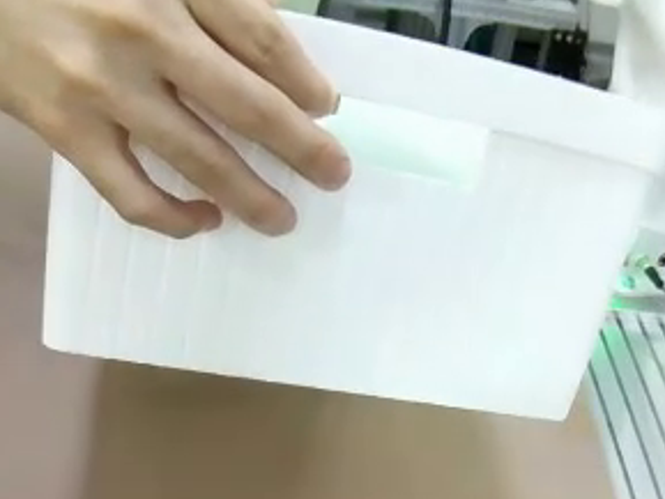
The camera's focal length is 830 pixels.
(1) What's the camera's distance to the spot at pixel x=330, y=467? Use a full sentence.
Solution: The range from the camera to the spot at pixel x=330, y=467 is 55.0 cm.
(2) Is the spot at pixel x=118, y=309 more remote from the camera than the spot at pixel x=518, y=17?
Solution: no
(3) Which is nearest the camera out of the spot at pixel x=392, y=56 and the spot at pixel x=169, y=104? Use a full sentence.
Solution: Of the spot at pixel x=392, y=56 and the spot at pixel x=169, y=104, nearest the camera position is the spot at pixel x=169, y=104.
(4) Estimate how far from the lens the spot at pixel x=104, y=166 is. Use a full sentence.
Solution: In camera coordinates, the spot at pixel x=104, y=166 has a depth of 26.3 cm.
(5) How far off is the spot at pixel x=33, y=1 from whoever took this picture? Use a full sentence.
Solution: From the viewpoint of this photo, the spot at pixel x=33, y=1 is 24.4 cm away.
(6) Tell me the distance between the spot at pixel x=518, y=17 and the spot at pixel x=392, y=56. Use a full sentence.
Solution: The spot at pixel x=518, y=17 and the spot at pixel x=392, y=56 sit about 183.6 cm from each other.
